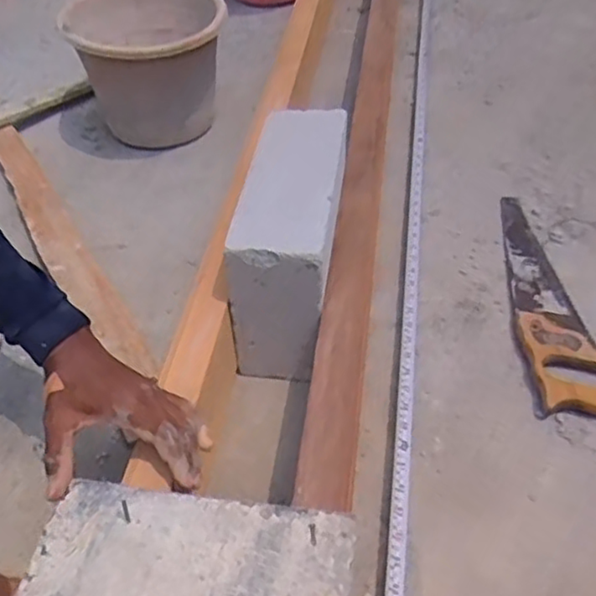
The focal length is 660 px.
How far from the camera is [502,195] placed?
1.06 metres

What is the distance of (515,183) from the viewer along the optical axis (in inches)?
42.46

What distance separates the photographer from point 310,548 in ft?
1.61

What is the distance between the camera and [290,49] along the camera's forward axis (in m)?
1.23

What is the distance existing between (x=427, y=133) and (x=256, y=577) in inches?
34.51

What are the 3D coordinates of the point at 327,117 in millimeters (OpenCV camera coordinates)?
(35, -219, 821)

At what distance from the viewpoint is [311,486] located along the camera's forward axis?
548 millimetres

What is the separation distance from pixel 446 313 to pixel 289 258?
0.30 metres

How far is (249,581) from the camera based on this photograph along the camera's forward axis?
474 mm

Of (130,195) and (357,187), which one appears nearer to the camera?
(357,187)

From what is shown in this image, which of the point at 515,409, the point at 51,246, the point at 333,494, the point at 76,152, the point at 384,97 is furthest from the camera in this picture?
the point at 76,152

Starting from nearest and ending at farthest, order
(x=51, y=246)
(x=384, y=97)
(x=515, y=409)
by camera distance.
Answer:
1. (x=515, y=409)
2. (x=51, y=246)
3. (x=384, y=97)

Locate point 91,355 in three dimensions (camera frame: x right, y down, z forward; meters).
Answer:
(-0.184, 0.051, 0.584)

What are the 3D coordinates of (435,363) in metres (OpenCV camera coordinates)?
(0.165, 0.079, 0.804)

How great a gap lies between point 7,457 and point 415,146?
797mm

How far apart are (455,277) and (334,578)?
0.53 metres

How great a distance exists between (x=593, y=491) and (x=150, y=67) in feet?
2.84

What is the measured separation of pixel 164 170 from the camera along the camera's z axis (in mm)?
1117

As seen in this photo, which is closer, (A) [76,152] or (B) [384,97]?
(B) [384,97]

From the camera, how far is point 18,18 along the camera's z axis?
1.64 metres

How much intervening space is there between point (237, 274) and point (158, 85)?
0.55 metres

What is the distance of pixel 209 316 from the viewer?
2.277 feet

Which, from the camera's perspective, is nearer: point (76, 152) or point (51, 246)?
point (51, 246)
